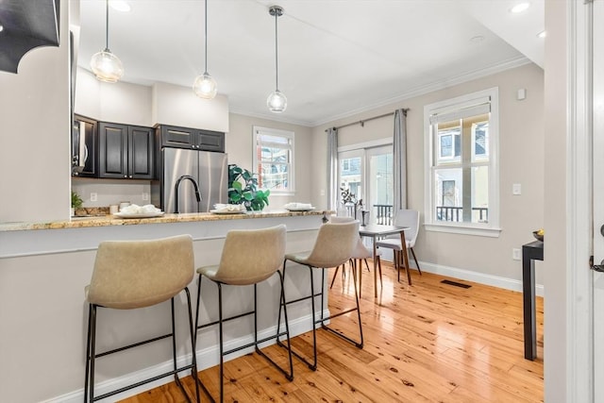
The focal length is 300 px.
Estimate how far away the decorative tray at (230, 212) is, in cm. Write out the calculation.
Opposite edges: (210, 212), (245, 213)
True size ≈ 26.7 cm
Apparent size = √((245 - 210)² + (213 - 212)²) = 35 px
Depth = focal length × true size / apparent size = 300 × 26.7 / 35 = 228.9 cm
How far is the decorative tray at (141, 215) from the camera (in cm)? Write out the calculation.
Opposite edges: (113, 216), (163, 215)
True size ≈ 30.7 cm
Apparent size = √((163 - 113)² + (216 - 215)²) = 50 px
Depth = focal length × true size / apparent size = 300 × 30.7 / 50 = 184.2 cm
